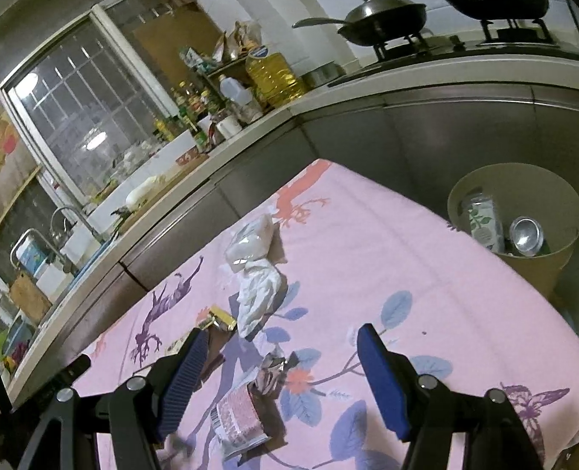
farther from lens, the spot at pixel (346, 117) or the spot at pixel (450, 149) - The spot at pixel (346, 117).
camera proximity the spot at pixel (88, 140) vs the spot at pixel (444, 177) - The spot at pixel (444, 177).
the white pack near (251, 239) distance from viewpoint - 14 in.
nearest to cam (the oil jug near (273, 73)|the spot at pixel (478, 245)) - The spot at pixel (478, 245).
